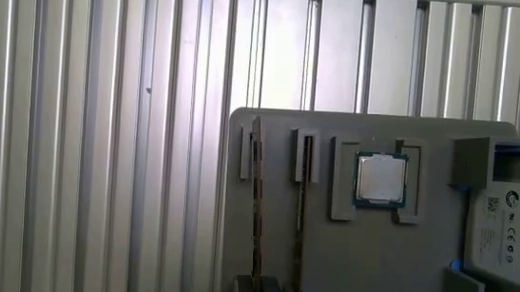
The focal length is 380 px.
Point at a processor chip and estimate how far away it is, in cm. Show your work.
Pixel: (378, 171)
Endpoints: (379, 207), (382, 154)
Size in the image = sqrt((382 - 379)^2 + (207 - 154)^2) = 53 px
Physical size: about 3.7 cm
Depth = focal length * physical size / size in the image = 380 * 3.7 / 53 = 26.5 cm
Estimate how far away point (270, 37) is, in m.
0.272
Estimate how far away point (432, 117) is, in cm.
27.1
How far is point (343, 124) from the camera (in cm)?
26.8
